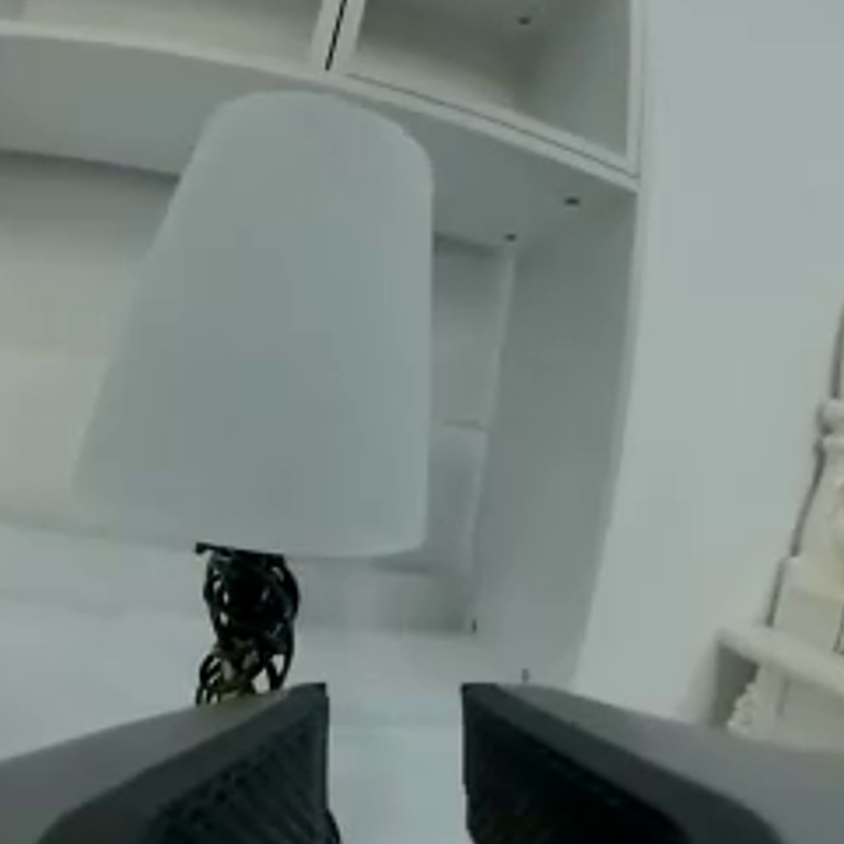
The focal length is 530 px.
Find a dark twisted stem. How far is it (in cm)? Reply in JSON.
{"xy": [246, 621], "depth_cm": 23.4}
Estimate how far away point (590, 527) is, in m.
0.459
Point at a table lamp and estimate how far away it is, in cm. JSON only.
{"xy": [253, 330], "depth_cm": 17.5}
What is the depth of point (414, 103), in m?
0.377
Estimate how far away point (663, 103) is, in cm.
73.0
